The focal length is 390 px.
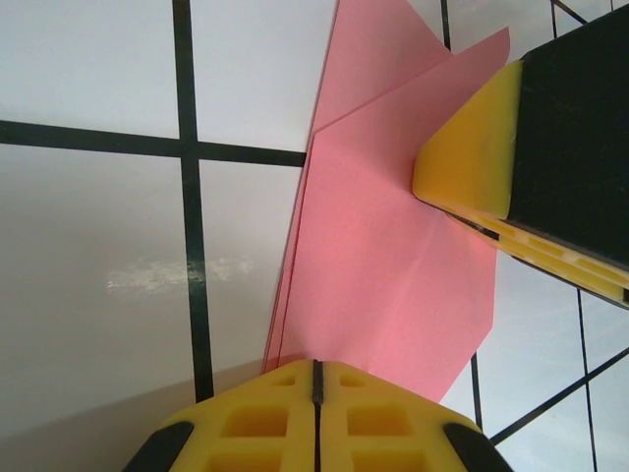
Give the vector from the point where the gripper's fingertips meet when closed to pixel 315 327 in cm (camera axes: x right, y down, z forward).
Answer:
(-0.1, -1.1, 0.6)

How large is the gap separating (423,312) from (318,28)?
3.55 inches

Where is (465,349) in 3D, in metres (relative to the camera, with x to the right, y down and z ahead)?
(0.054, 0.039, 0.137)

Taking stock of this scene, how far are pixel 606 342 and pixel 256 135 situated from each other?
23.6 cm

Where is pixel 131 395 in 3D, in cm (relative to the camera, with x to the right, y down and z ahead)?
(-3.5, 3.0, 7.3)

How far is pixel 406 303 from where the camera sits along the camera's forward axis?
0.395ft

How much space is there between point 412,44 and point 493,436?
0.475 feet

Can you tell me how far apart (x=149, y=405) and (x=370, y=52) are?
0.111 metres

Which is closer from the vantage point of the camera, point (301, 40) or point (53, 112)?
point (53, 112)

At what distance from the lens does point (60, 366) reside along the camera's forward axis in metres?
0.067

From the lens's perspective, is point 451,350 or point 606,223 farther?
point 451,350

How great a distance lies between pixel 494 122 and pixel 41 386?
0.102m

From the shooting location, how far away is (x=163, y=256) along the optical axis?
0.258 feet

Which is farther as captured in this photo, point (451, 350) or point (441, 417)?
point (451, 350)

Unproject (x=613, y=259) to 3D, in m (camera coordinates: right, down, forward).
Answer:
(0.053, 0.004, 0.068)

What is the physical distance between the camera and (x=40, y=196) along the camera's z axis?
2.64 inches

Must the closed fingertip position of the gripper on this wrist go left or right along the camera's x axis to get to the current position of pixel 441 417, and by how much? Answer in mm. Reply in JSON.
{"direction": "right", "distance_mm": 20}

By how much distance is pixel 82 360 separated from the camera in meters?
0.069

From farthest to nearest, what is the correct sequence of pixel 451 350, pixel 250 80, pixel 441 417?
pixel 451 350
pixel 250 80
pixel 441 417

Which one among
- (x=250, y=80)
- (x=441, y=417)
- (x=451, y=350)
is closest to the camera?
(x=441, y=417)

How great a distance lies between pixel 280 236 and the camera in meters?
0.095

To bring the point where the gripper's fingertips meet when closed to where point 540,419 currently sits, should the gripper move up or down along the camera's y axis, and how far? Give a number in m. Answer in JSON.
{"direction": "down", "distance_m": 0.044}

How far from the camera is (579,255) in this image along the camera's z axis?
7.3cm

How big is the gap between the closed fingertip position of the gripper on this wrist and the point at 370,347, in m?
0.022

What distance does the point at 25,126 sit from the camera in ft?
0.218

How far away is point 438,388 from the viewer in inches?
5.01

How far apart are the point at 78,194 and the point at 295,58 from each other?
63 millimetres
